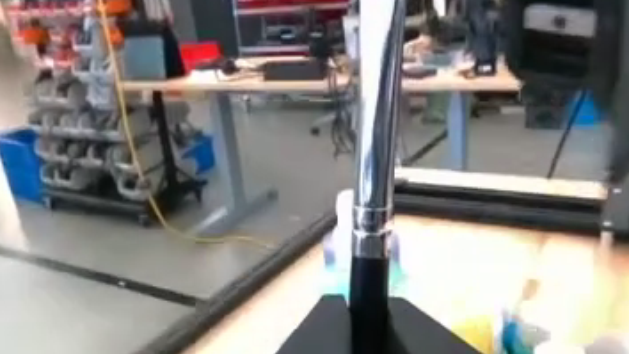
In this image, the depth of the spot at [324, 109] is roughly 5.19 m.
Looking through the camera, the spot at [175, 82] is about 2.58 m away.
Measured in 3D, the distance from the spot at [457, 152] to the spot at [175, 82] is 1.26 m.
Measured from the camera, the spot at [146, 184] is 2.98 m away.
The 3D distance between the spot at [146, 184] and the spot at [324, 109] comes to 2.48 m.
The real-world distance between the spot at [198, 61] and the spot at [258, 241] is approximately 0.89 m.
The distance between the camera and the spot at [173, 56] comes out to 2.66 m.
